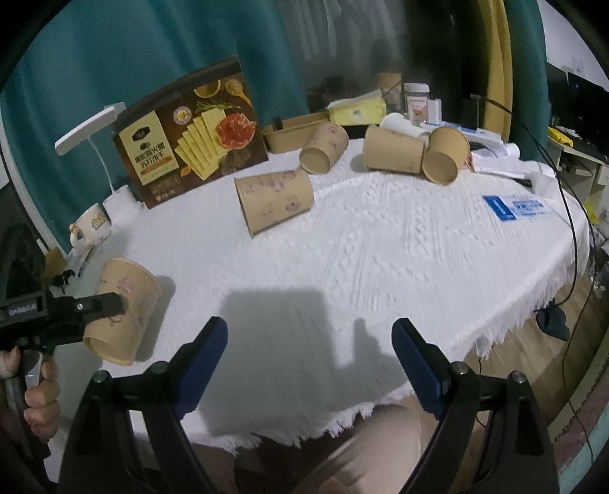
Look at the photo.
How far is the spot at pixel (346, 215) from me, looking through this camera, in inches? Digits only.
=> 10.8
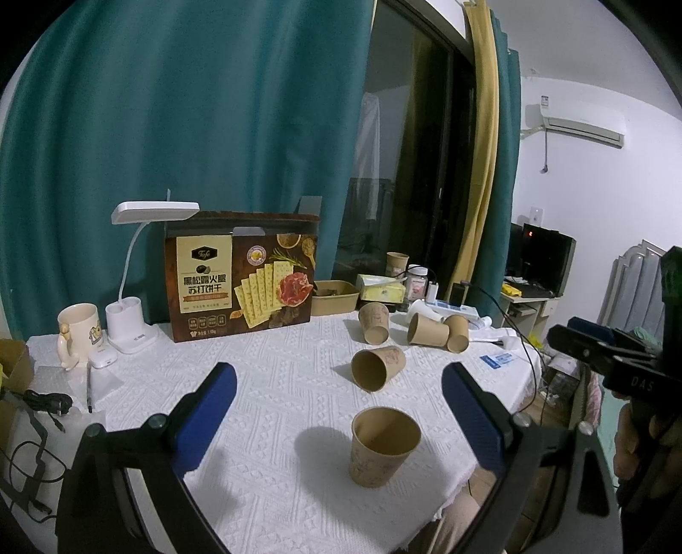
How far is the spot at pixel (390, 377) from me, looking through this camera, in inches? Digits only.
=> 15.9
